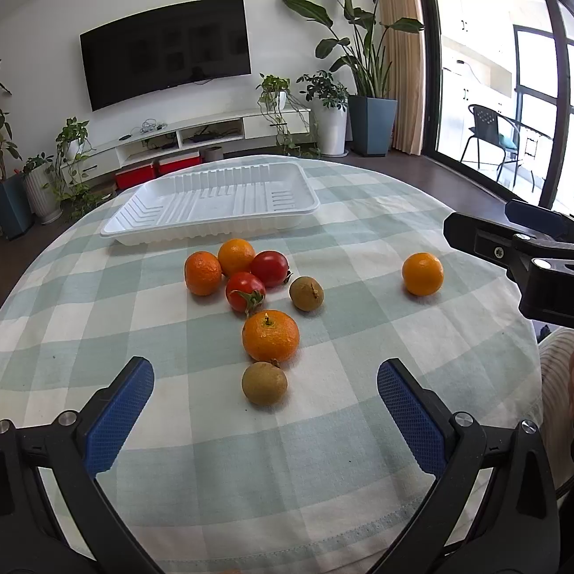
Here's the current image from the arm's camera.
The vertical direction in the picture that takes the small round yellow-brown fruit at 264,383 to the white ridged tray at 267,196 is up.
the red tomato at 245,292 is the destination; in depth from the camera, the white ridged tray at 267,196 goes closer
toward the white ridged tray at 267,196, the camera-relative depth direction for the small brown round fruit at 306,292: farther
